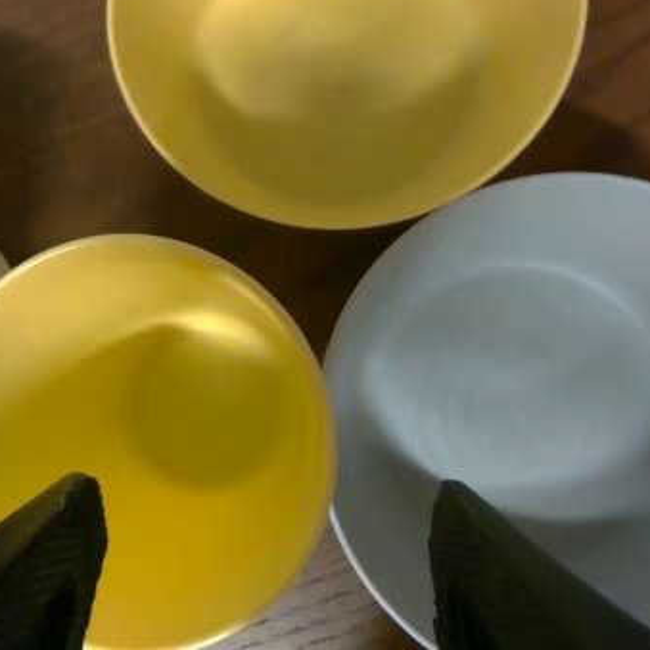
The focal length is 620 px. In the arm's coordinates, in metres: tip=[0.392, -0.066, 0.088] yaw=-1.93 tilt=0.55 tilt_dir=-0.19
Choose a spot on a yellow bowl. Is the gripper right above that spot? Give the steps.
Yellow bowl: pixel (131, 371)
Spot straight below the gripper: (291, 453)
Error right in the picture ≈ -0.042 m
Error up in the picture ≈ 0.025 m
Picture right, in the arm's axes = (cos(yaw), sin(yaw)) = (cos(-1.93), sin(-1.93)) = (-0.352, -0.936)
Picture up, in the arm's axes = (-sin(yaw), cos(yaw)) = (0.936, -0.352)
Move = error right × picture right + error up × picture up = -0.042 × (-0.352, -0.936) + 0.025 × (0.936, -0.352) = (0.038, 0.031) m
Goal = tip + move = (0.392, -0.066) + (0.038, 0.031) = (0.430, -0.035) m
Distance to move = √(0.038² + 0.031²) = 0.049 m
Lined up (within 0.02 m)? 0.049 ≥ 0.02, so no
